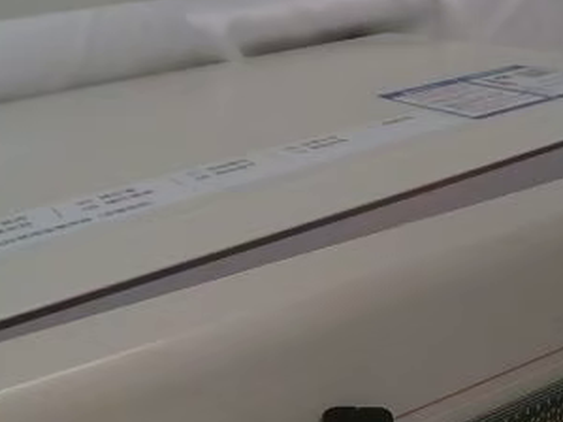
> Give me the depth of the surface at <518, 292>.
1) 27cm
2) 19cm
2)
> What distance separates the surface at <522, 257> from the camera?
1) 19cm
2) 36cm
1)
> Has the surface at <202, 417> got more than 9cm of space between it and the camera?
1) Yes
2) No
1)
> which one is more distant the surface at <64, 55> or the surface at <317, 313>
1) the surface at <64, 55>
2) the surface at <317, 313>
1)
> What's the camera's distance to the surface at <358, 387>?
1) 8cm
2) 18cm
3) 12cm
2)
